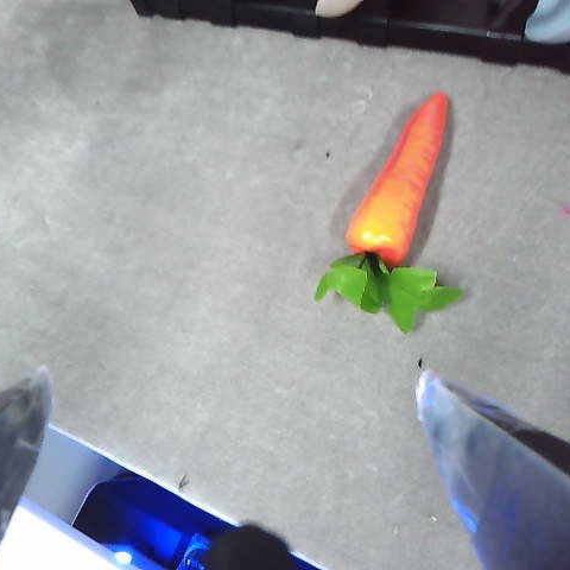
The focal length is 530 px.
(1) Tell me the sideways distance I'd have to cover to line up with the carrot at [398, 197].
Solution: right by 9.8 centimetres
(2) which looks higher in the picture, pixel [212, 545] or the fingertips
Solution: the fingertips
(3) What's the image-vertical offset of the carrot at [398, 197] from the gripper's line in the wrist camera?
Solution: up by 0.2 centimetres
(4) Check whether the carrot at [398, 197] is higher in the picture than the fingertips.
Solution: yes
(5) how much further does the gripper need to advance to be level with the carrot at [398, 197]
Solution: roughly 21.2 centimetres
